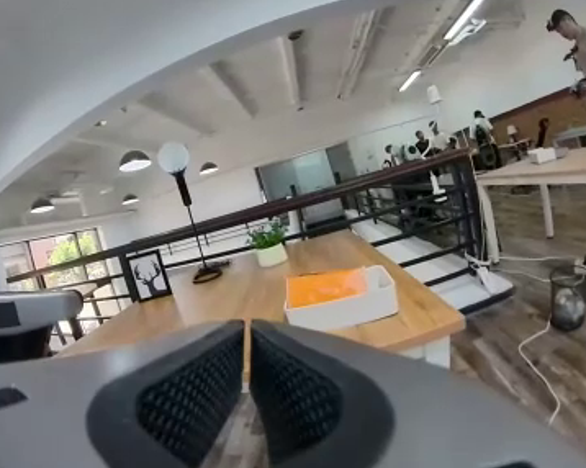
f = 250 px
(1) What depth would a depth sensor at the camera report for point 128,48? Reply in plain English.
Solution: Point 128,48 sits about 1.35 m away.
(2) the depth at point 159,313? Reply in plain English.
Solution: Close to 0.77 m.
(3) distance from point 192,54 to point 159,313? Reply in plain English.
Solution: Somewhere around 1.66 m.
